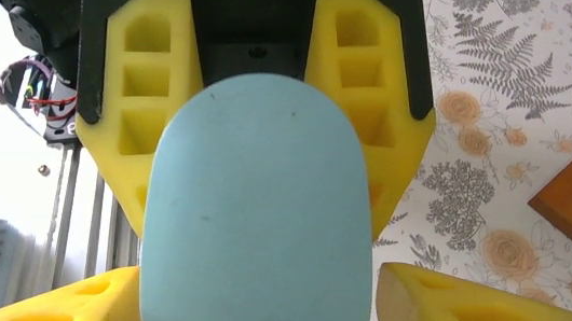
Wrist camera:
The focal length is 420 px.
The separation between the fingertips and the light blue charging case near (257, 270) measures 0.027 meters.
